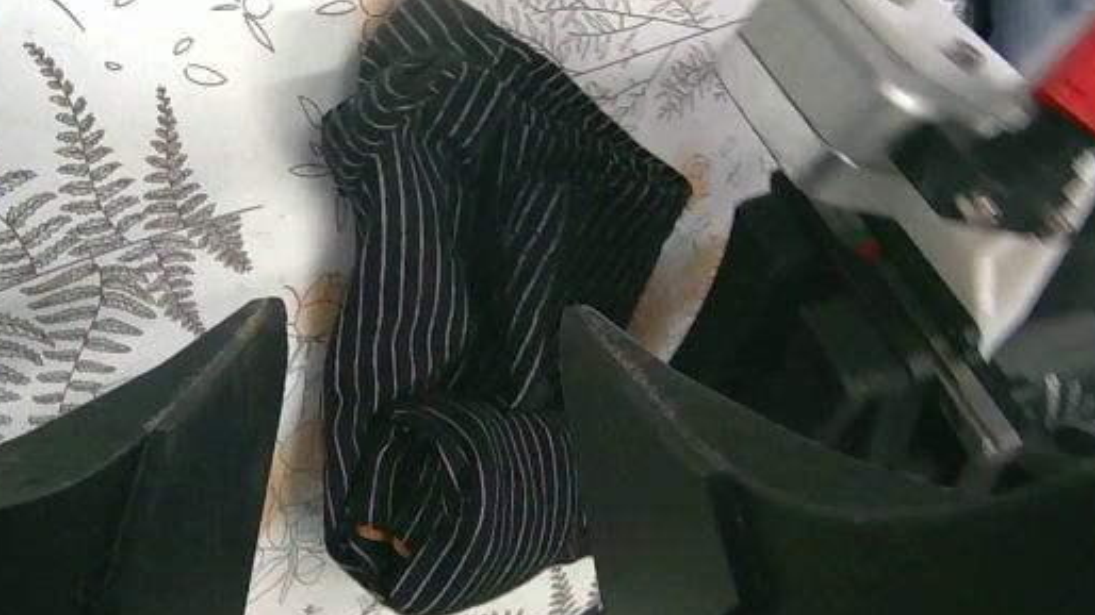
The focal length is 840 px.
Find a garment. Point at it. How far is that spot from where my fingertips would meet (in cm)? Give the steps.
Where the fingertips would meet: at (420, 323), depth ≈ 14.9 cm
Garment: at (503, 205), depth ≈ 21.7 cm
Forward = object depth - fingertip depth = 21.7 - 14.9 = 6.8 cm
Right of the fingertips ≈ 2.1 cm
Down from the fingertips ≈ -2.3 cm
Distance = sqrt(forward^2 + right^2 + down^2) = sqrt(6.8^2 + 2.1^2 + (-2.3)^2) = 7.5 cm
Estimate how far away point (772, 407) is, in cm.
19.4
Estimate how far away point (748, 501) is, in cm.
6.5
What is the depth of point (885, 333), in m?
0.169
